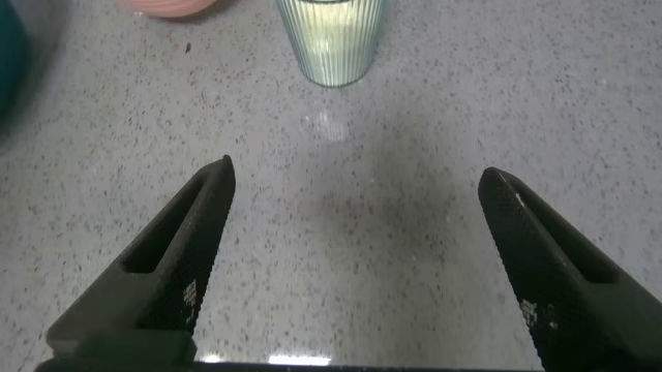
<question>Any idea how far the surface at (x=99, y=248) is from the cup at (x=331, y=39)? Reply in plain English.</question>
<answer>Approximately 254 mm.</answer>
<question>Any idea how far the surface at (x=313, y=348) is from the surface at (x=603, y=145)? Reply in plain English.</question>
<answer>Approximately 290 mm.</answer>
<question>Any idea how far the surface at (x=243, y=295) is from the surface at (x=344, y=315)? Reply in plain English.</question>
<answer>Approximately 81 mm.</answer>
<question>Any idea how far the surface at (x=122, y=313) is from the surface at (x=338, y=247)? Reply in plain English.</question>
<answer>Approximately 212 mm.</answer>
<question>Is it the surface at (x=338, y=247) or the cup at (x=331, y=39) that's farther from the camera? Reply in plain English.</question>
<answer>The surface at (x=338, y=247).</answer>
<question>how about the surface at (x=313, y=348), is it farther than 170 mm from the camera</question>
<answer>Yes.</answer>
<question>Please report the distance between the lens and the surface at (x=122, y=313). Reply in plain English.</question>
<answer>I'd estimate 65 mm.</answer>
